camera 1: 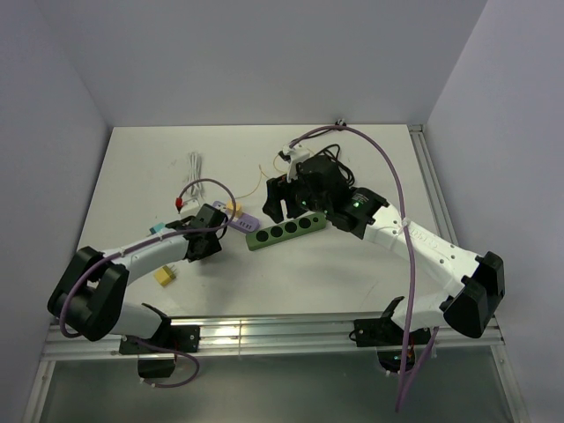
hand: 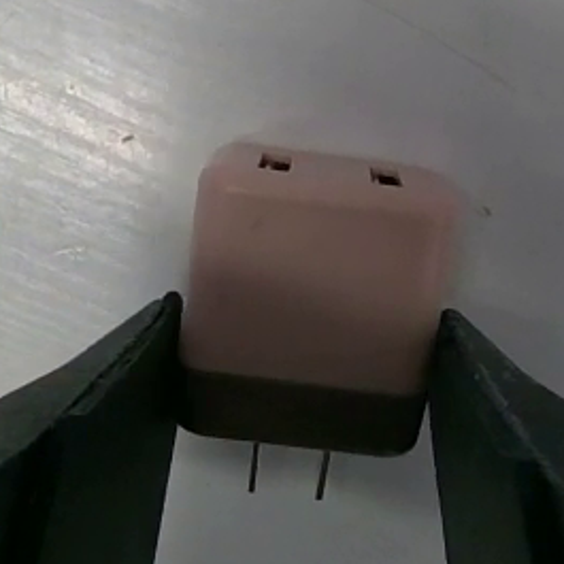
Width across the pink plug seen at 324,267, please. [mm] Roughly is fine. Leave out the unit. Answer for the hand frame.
39
